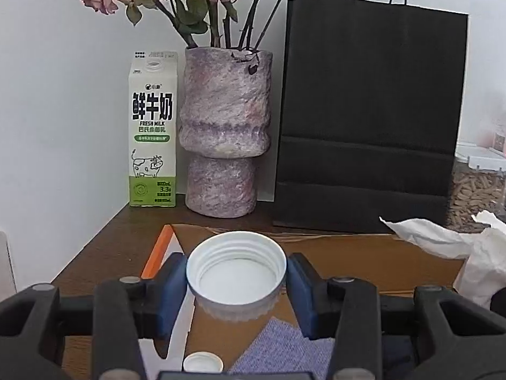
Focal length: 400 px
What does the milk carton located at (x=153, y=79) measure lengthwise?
Looks like 231 millimetres.
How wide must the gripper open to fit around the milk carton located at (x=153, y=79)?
Around 69 millimetres, I'd say.
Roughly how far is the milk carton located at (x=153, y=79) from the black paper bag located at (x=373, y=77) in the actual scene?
Around 307 millimetres.
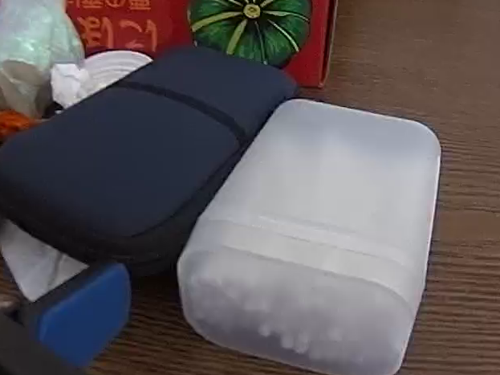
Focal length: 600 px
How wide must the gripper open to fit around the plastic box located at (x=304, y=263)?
Around 63 millimetres, I'd say.
